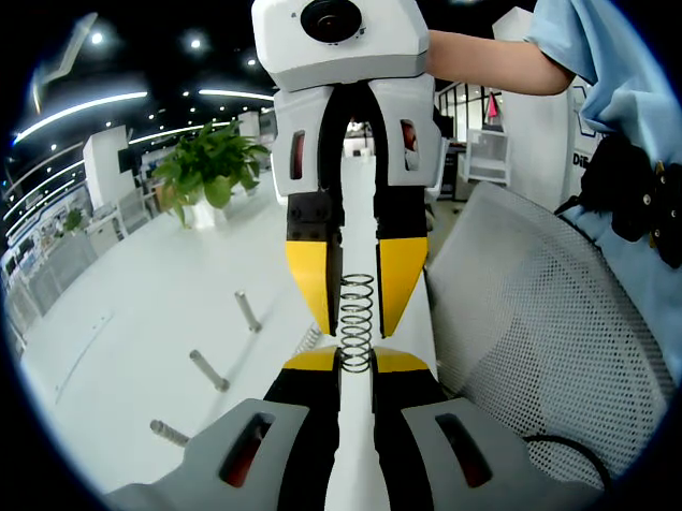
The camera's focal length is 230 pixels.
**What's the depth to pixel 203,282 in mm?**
353

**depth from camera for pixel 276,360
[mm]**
219

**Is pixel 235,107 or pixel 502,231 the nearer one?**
pixel 502,231

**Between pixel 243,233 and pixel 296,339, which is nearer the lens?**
pixel 296,339

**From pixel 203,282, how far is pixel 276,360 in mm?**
231

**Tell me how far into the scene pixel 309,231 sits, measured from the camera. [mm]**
100

